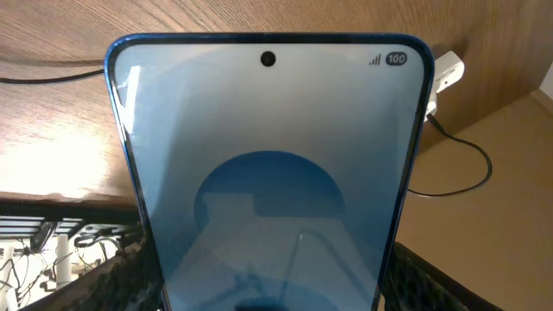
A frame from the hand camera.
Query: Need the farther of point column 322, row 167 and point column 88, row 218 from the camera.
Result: Point column 88, row 218
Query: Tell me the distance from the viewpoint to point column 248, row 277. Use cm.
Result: 8.8 cm
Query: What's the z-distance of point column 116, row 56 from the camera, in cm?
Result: 6.1 cm
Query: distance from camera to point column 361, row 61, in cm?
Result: 6.1 cm
